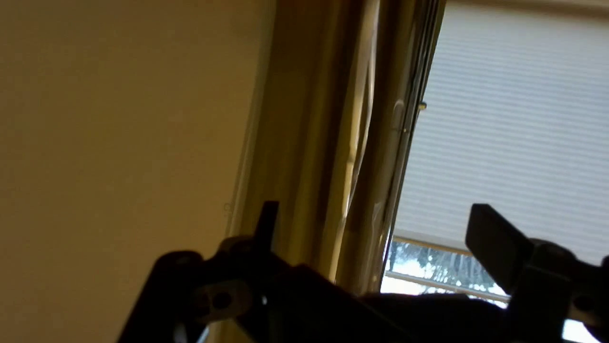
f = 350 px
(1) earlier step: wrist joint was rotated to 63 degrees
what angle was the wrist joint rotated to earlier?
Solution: 63 degrees
(2) how much deeper in the frame is the spot at pixel (145,124) than the spot at pixel (330,194)
Answer in mm. Digits only.
Solution: 333
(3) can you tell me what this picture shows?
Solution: it's a tilted, dim view past dark gripper parts toward a plain wall and a window with a pale shade pulled most of the way down.
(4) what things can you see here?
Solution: a plain wall, a window with its frame, a pale pleated shade, and dark gripper parts.
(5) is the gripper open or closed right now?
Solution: it looks open
